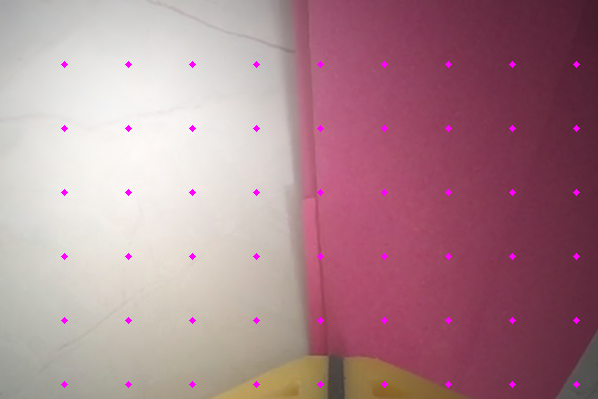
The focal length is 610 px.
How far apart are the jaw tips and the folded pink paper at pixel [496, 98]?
0.053 metres
